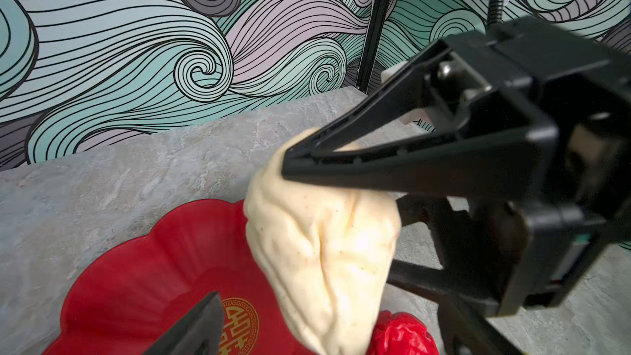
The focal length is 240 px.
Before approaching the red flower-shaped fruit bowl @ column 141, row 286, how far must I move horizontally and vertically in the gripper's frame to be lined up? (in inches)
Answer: 7.3 left and 4.9 down
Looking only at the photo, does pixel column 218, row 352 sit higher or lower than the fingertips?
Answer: lower
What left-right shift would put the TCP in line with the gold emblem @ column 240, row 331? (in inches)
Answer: 3.5 left
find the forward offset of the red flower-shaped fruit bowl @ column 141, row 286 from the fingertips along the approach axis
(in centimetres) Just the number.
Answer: 10.5
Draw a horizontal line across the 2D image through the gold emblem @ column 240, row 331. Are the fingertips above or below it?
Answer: above
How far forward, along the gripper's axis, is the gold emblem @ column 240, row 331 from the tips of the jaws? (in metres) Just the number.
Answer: 0.087
